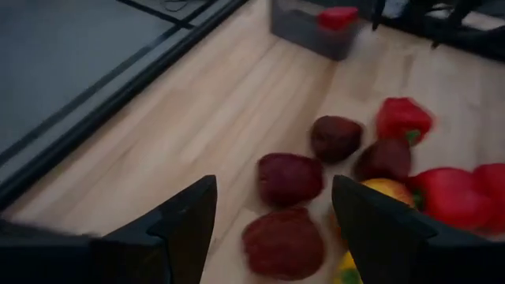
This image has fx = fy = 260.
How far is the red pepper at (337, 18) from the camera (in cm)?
44.7
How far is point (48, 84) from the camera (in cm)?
147.6
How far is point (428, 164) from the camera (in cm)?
37.9
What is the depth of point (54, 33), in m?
1.72
